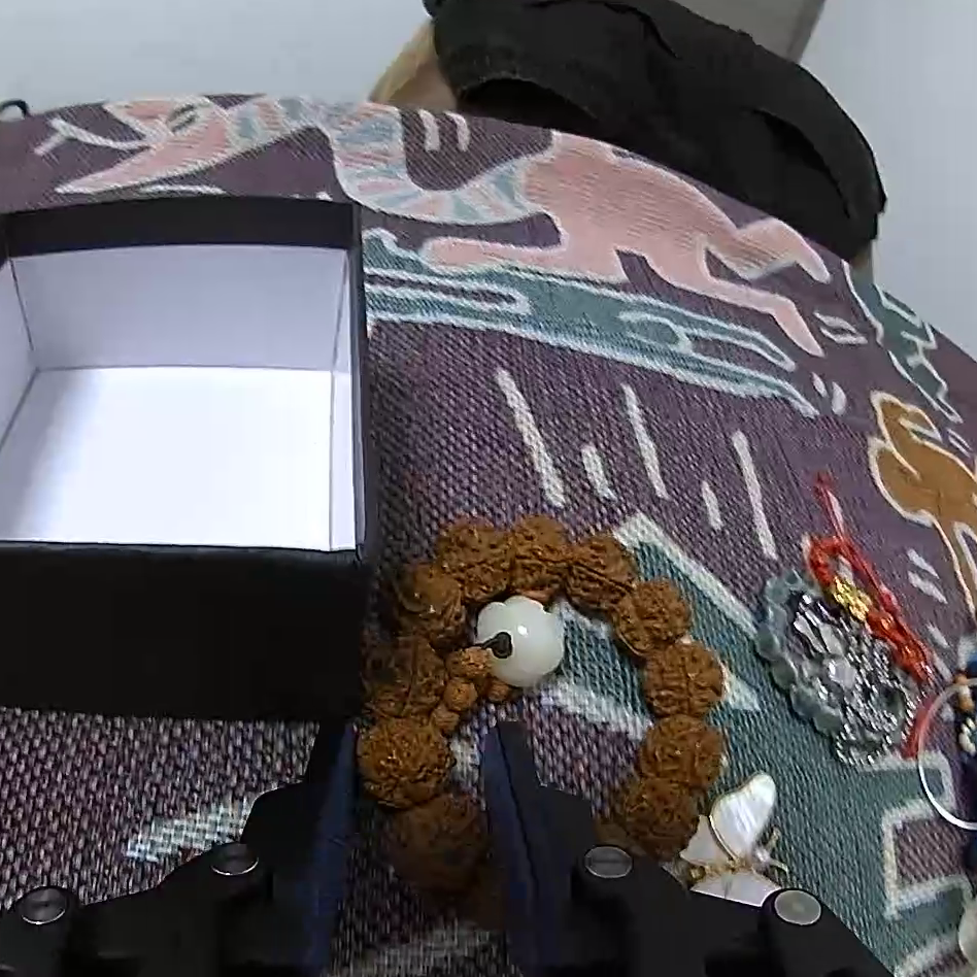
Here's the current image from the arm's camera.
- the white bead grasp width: 18mm
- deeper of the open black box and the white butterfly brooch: the white butterfly brooch
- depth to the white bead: 135mm
